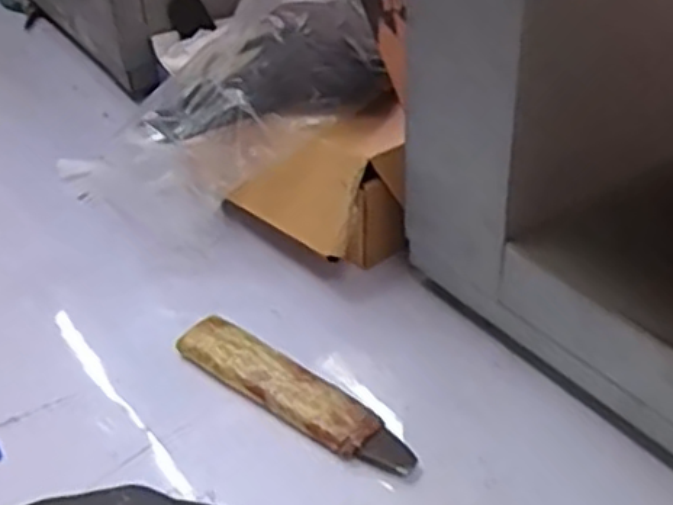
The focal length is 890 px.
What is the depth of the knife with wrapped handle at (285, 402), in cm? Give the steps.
Opposite edges: (189, 328), (416, 471)
Actual span ≈ 17.4 cm
Apparent span = √((416 − 189)² + (471 − 328)²) = 268 px
Depth = focal length × actual span / apparent span = 890 × 17.4 / 268 = 57.8 cm
